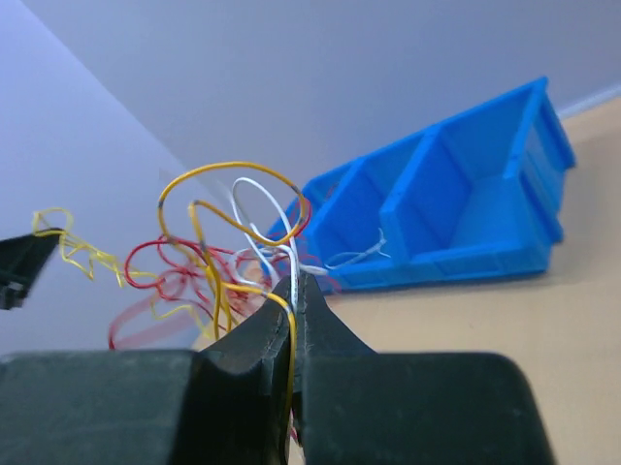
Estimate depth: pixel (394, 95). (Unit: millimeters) 686 mm
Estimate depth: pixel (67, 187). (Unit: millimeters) 802 mm
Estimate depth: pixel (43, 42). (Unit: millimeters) 847 mm
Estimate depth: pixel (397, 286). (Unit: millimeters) 516 mm
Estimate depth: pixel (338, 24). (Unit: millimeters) 640 mm
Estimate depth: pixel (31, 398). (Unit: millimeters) 32 mm
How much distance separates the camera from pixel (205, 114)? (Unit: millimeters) 895 mm
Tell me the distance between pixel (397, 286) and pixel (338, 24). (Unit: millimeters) 446 mm
